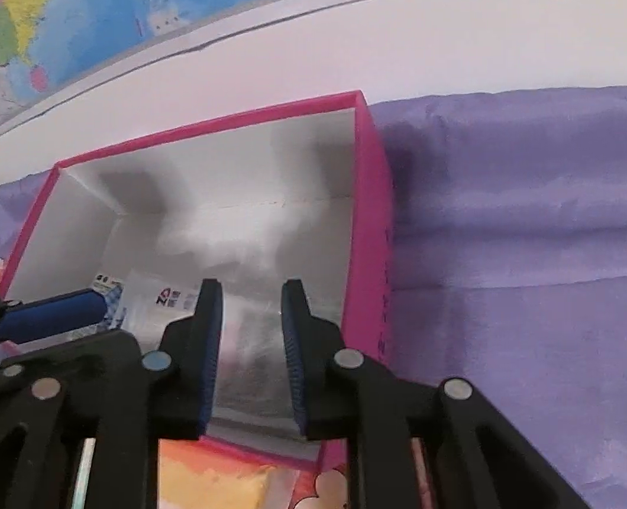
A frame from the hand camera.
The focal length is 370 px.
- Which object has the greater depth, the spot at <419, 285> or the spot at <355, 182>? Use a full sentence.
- Of the spot at <419, 285> and the spot at <355, 182>, the one with the larger depth is the spot at <419, 285>.
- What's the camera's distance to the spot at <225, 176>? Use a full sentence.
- Seen from the camera, the spot at <225, 176> lies at a depth of 256 mm.
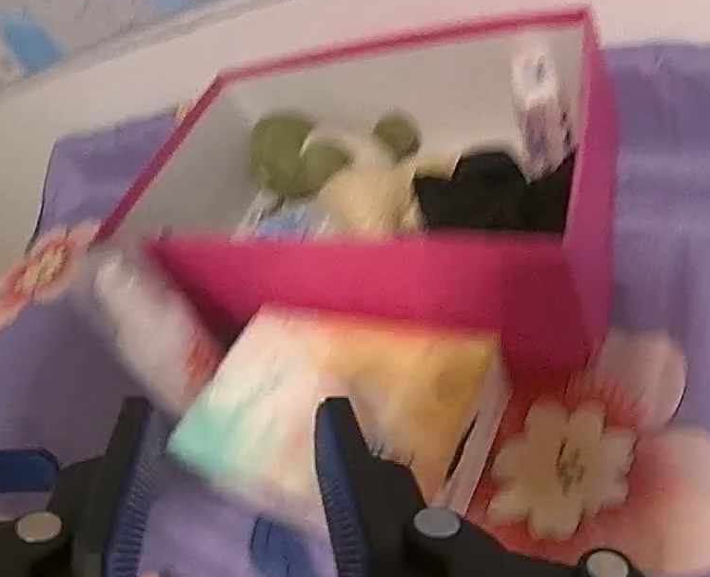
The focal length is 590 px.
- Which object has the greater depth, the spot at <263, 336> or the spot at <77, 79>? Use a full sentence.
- Of the spot at <263, 336> and the spot at <77, 79>, the one with the larger depth is the spot at <77, 79>.
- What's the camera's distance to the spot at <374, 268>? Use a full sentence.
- Seen from the camera, the spot at <374, 268> lies at a depth of 244 mm.
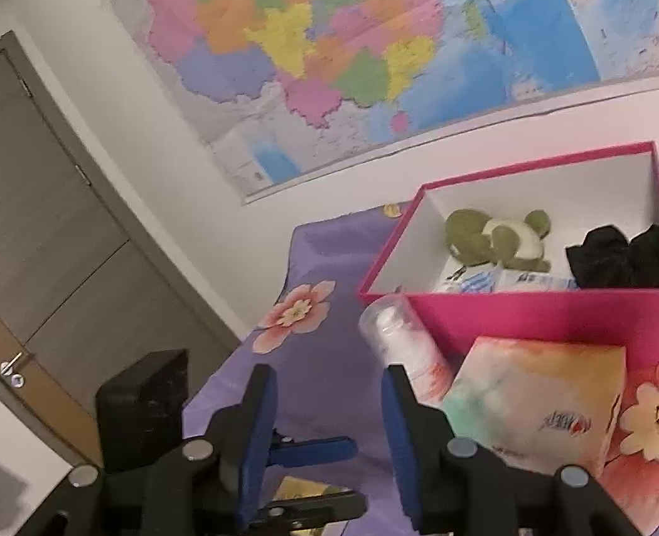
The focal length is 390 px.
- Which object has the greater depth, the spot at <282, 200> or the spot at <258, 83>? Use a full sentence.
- Of the spot at <282, 200> and the spot at <258, 83>, the one with the larger depth is the spot at <282, 200>.
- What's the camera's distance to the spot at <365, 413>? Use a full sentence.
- Seen from the camera, the spot at <365, 413> lies at a depth of 367 mm.
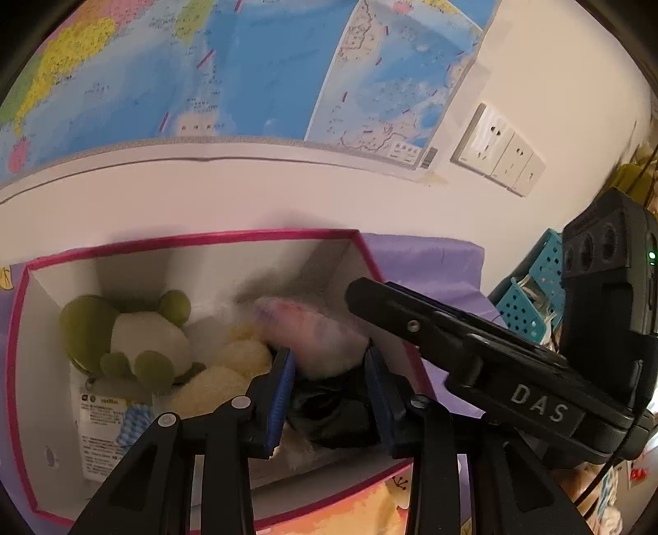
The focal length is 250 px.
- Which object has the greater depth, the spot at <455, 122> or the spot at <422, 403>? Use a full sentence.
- Of the spot at <455, 122> and the spot at <422, 403>, the one with the larger depth is the spot at <455, 122>.
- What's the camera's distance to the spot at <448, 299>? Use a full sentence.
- Seen from the camera, the spot at <448, 299> lies at a depth of 369 mm.
